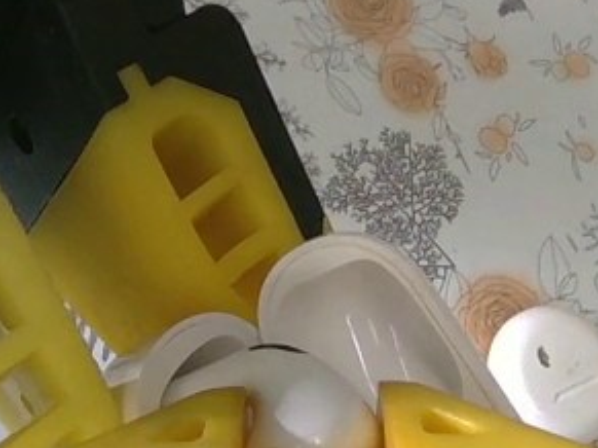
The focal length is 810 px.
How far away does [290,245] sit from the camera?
117 millimetres

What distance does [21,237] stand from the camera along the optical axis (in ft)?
0.298

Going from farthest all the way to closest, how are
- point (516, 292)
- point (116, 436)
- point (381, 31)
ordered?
point (381, 31) > point (516, 292) > point (116, 436)

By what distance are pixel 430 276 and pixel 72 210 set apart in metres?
0.215

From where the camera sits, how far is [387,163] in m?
0.325

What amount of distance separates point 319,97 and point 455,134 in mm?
59

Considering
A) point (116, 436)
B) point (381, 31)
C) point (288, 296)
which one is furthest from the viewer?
point (381, 31)

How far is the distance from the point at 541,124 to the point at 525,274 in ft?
0.224

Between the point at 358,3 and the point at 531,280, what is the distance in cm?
13.7

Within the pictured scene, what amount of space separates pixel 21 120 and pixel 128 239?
2.5 cm

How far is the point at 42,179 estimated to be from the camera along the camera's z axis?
12.0 centimetres

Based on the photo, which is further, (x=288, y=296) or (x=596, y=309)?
(x=596, y=309)

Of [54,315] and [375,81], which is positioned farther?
[375,81]

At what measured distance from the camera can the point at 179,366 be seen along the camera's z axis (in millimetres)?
100

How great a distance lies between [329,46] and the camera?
334 mm

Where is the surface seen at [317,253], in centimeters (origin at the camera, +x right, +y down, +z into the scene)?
(0.2, 0.3, 10.0)

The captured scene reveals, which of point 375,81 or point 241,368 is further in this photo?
point 375,81

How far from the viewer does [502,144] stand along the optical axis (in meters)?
0.338

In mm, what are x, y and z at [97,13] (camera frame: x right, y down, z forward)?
(-25, -26, 97)

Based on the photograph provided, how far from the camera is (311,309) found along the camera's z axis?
0.339ft

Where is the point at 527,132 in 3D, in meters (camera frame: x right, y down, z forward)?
(0.098, -0.040, 0.343)

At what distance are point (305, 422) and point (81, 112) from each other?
4.8cm

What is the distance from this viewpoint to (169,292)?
110mm
